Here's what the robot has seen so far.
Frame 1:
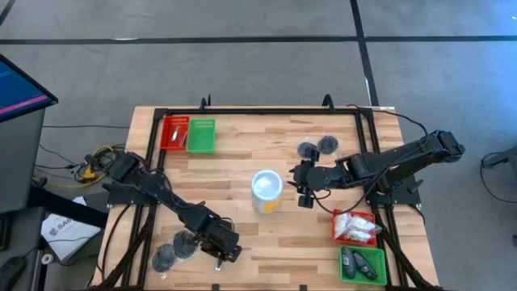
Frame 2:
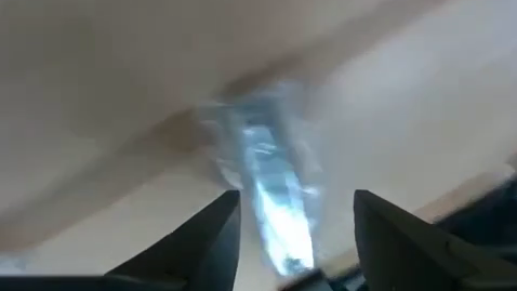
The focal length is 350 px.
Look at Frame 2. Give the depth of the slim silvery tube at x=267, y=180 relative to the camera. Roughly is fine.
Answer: 0.12m
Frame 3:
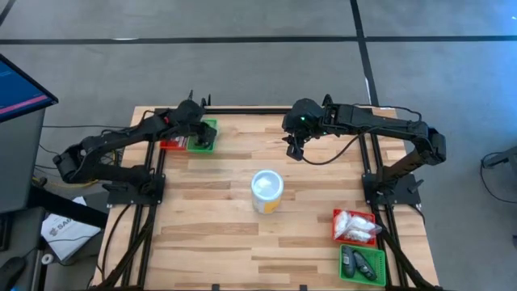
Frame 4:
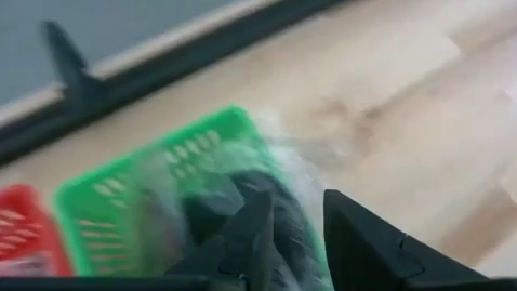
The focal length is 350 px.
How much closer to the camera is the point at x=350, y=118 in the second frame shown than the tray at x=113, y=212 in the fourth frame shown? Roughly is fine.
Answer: 0.11m
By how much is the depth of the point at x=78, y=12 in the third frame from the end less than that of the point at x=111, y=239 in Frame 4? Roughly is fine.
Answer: 0.15m
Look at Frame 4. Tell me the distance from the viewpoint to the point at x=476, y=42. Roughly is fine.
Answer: 0.30m
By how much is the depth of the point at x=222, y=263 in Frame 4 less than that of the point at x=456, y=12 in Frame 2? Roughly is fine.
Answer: 0.04m
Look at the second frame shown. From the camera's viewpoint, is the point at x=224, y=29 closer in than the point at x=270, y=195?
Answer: Yes
